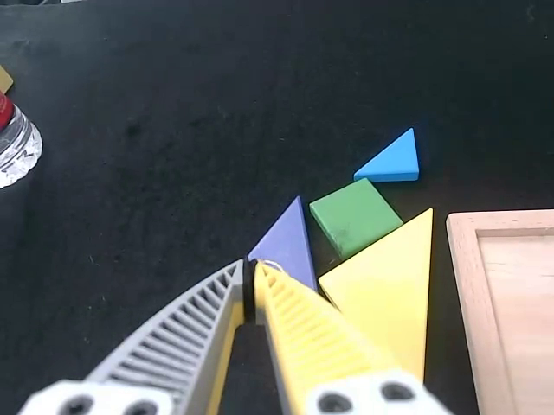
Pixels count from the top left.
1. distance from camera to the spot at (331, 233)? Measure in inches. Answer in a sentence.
From the viewpoint of this photo, the spot at (331, 233) is 7.7 in away.
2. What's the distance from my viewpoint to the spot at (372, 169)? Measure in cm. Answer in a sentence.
Seen from the camera, the spot at (372, 169) lies at a depth of 21.4 cm.
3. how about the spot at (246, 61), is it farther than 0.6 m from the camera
no
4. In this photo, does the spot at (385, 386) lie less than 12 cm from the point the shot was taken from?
yes
